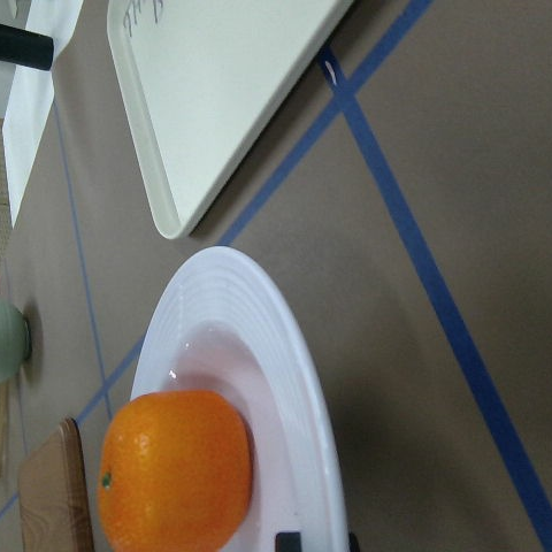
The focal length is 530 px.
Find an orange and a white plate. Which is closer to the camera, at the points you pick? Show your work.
Orange: pixel (174, 485), depth ≈ 19.7 cm
White plate: pixel (225, 336), depth ≈ 22.0 cm
Comparison: 19.7 < 22.0
Closer: orange
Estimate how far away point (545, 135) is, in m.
0.18
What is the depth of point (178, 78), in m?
0.40
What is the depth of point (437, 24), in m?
0.21
